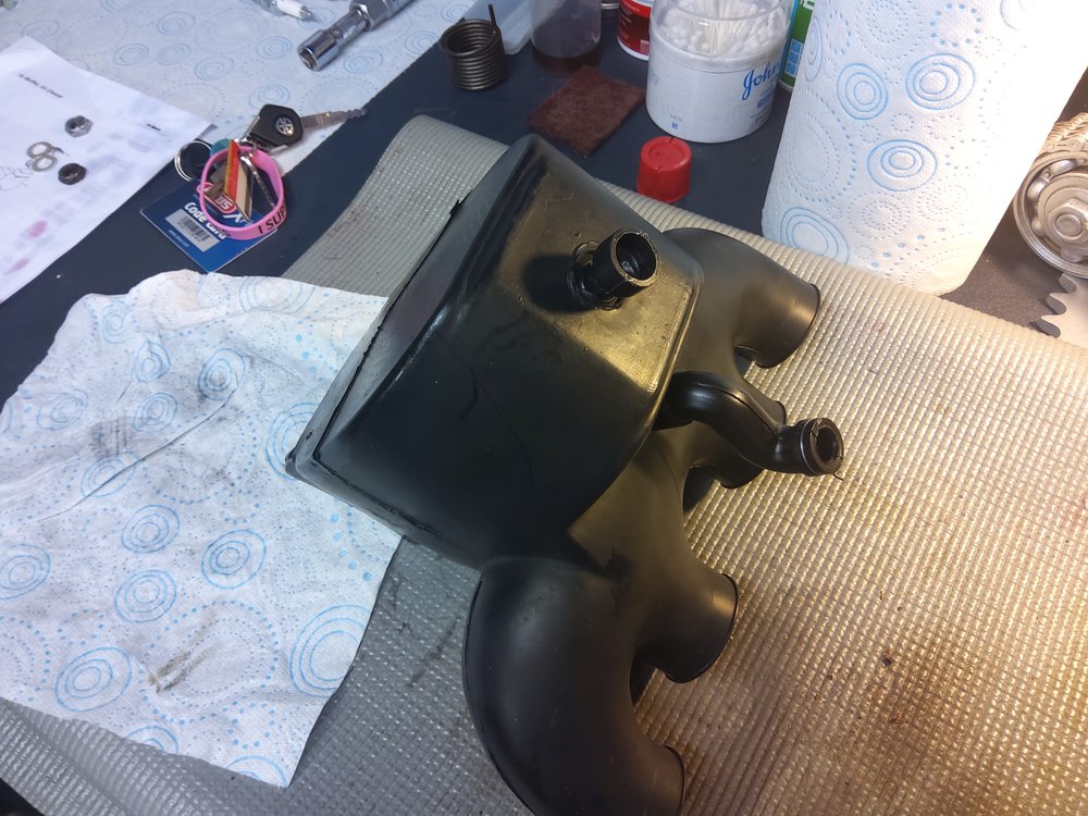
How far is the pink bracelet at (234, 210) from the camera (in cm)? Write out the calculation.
Edges: (235, 140), (235, 240)
True size ~ 6.8 cm
Size in pixels = 240 - 140 = 100 px
Focal length ~ 820 px
Depth = focal length * true size / size in pixels = 820 * 6.8 / 100 = 55.8 cm
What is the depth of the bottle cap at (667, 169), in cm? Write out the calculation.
Edges: (664, 136), (665, 203)
True size ~ 4.6 cm
Size in pixels = sqrt((665 - 664)**2 + (203 - 136)**2) = 67 px
Depth = focal length * true size / size in pixels = 820 * 4.6 / 67 = 56.3 cm
